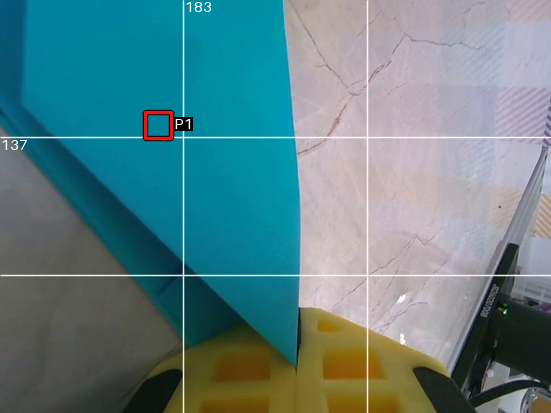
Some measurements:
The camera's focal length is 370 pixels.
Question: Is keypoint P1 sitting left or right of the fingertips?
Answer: Left

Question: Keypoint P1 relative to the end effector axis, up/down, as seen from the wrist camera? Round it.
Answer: Up by 2 in

